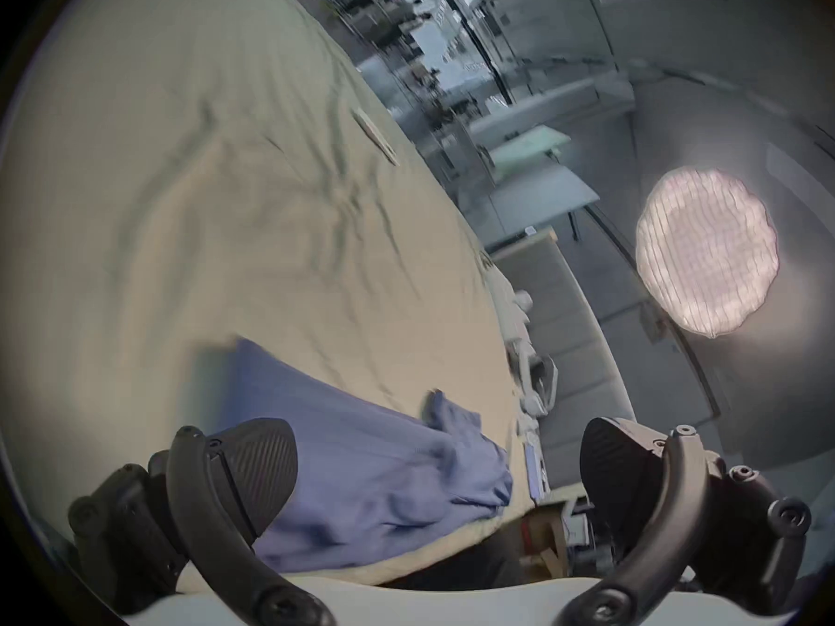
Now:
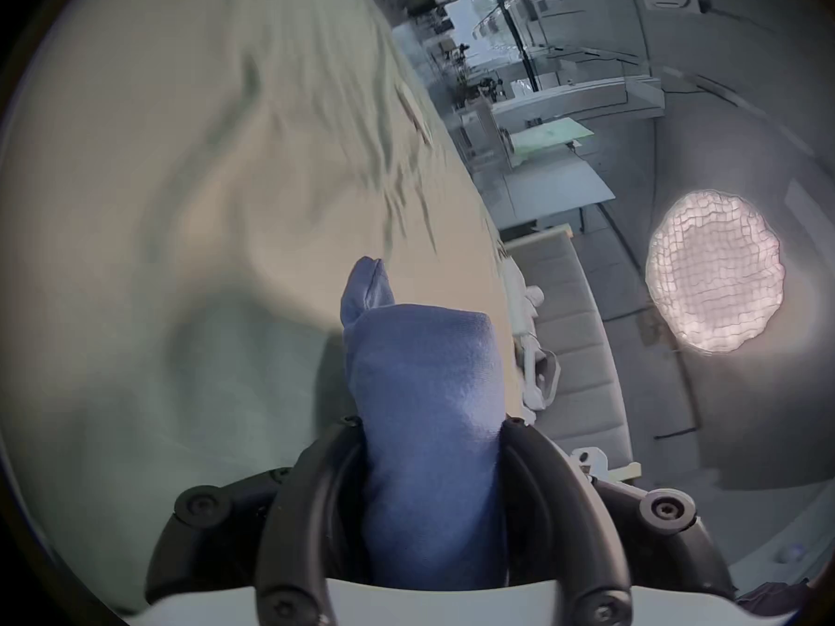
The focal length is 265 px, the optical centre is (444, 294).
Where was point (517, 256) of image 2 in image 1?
[503, 265]
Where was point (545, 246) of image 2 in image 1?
[531, 252]
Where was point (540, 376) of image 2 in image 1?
[539, 381]
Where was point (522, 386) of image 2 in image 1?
[520, 393]
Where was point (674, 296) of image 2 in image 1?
[668, 283]
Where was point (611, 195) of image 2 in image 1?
[595, 196]
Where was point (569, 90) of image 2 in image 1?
[541, 99]
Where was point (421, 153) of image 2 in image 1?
[381, 169]
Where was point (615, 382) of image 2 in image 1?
[617, 378]
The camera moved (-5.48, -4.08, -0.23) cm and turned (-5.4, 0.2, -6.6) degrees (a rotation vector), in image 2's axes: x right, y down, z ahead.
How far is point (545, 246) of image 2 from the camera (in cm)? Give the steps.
In image 1: (531, 252)
Lens distortion: small
With the camera's turn undone = (531, 252) rotated by (5.4, -0.2, 6.6) degrees = (537, 237)
Disparity in y = 237 - 246 = -9 px, too small to triangulate
Depth ≈ 125.9 cm
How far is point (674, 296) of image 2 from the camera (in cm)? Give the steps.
In image 1: (668, 283)
Lens distortion: too large to triangulate
Depth ≈ 106.1 cm
